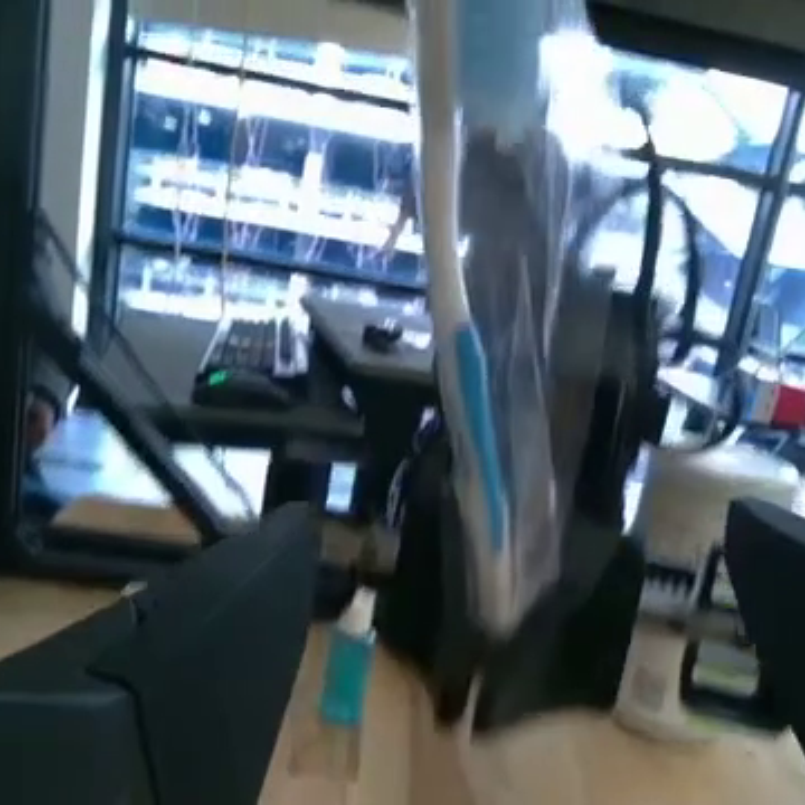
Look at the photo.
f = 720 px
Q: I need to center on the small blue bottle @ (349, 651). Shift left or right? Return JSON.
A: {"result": "left"}
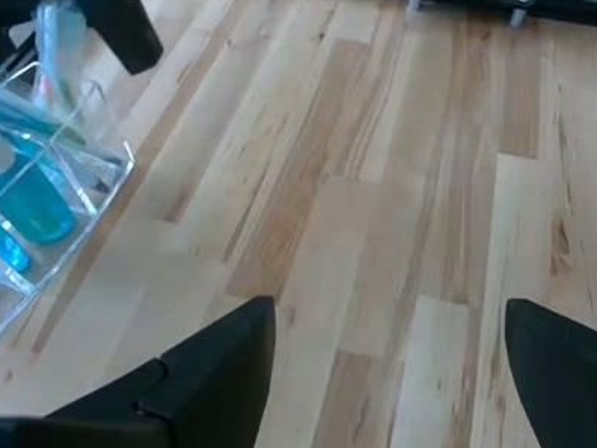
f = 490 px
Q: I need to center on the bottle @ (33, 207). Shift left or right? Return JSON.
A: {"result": "left"}
